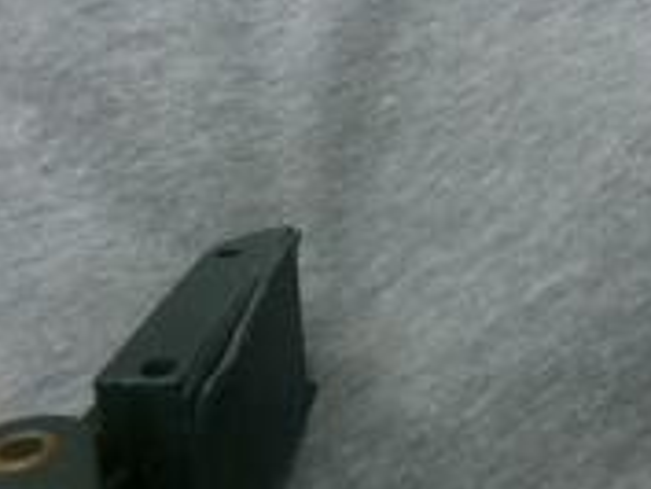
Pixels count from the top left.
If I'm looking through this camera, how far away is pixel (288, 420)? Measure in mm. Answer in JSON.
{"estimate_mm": 89}
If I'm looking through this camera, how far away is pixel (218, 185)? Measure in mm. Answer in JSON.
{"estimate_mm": 109}
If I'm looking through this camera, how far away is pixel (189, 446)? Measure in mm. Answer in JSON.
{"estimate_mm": 70}
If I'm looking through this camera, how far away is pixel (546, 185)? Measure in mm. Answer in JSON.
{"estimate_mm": 103}
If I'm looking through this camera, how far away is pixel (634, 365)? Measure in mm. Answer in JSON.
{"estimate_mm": 90}
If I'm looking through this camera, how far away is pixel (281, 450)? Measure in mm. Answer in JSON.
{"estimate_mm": 87}
